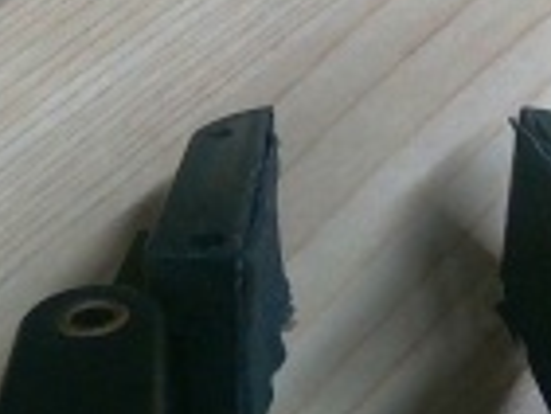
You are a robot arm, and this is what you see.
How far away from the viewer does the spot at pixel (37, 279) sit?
0.112 metres
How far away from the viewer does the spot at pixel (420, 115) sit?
0.119 metres
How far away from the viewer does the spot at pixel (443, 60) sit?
0.122 metres
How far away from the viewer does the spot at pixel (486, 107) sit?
0.119 metres
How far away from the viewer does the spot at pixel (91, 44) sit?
0.126 metres
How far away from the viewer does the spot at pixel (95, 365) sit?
0.064 metres
